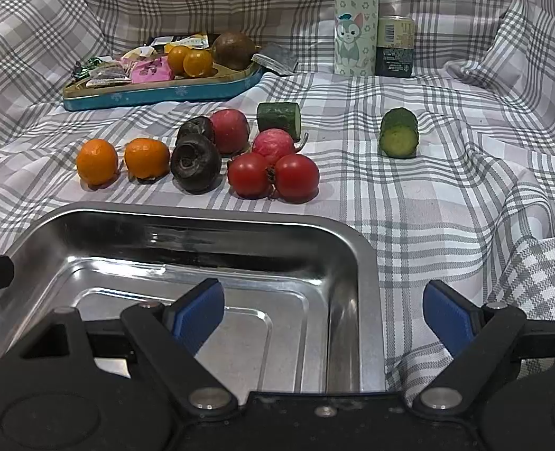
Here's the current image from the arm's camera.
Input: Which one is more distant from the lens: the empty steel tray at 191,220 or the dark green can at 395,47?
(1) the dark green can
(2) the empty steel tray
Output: 1
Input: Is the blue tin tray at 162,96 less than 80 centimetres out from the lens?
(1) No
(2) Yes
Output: 2
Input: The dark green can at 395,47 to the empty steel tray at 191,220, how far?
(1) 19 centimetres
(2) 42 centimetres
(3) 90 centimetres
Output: 2
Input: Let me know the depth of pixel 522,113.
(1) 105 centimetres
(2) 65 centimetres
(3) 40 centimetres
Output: 3
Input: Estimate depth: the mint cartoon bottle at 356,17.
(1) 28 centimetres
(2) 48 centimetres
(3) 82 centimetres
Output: 2
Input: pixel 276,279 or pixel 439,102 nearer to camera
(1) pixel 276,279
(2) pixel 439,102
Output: 1
